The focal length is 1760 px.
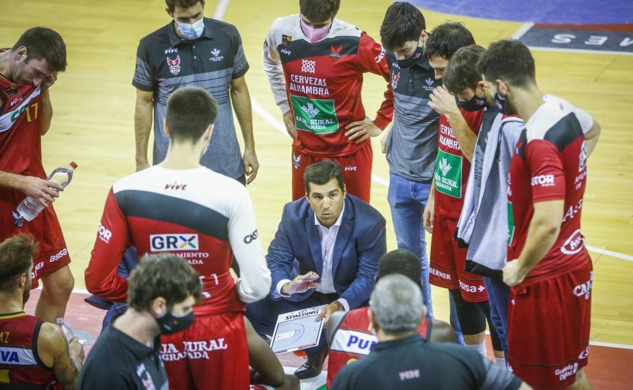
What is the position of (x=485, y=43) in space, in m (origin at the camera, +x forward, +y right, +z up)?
(24.92, 2.38, 2.15)

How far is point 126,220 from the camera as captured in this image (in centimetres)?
845

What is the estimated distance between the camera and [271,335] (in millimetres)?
12148

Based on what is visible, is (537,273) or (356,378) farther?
(537,273)

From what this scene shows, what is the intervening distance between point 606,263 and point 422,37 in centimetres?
394

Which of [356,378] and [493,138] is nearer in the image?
[356,378]

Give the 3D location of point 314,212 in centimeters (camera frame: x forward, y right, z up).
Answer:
(1190, -2, -12)

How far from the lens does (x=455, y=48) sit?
10.9 metres

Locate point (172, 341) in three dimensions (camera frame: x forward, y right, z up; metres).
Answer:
(8.62, -0.71, -0.72)

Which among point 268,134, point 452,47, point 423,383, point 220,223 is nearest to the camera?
point 423,383

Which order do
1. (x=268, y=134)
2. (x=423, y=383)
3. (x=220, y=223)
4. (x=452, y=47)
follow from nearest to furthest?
(x=423, y=383), (x=220, y=223), (x=452, y=47), (x=268, y=134)

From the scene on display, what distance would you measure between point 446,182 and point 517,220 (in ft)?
6.46

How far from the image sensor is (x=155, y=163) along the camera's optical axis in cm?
1259

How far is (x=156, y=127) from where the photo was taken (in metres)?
12.5

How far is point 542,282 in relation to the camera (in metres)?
9.02

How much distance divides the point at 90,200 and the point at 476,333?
22.2 feet

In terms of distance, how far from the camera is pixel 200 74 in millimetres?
12258

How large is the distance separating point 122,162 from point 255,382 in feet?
28.3

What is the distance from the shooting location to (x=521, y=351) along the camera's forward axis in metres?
9.33

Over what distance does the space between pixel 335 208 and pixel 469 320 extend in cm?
116

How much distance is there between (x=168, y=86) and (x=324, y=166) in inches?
52.5

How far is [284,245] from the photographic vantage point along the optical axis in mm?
11977

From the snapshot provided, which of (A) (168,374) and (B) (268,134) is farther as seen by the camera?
(B) (268,134)
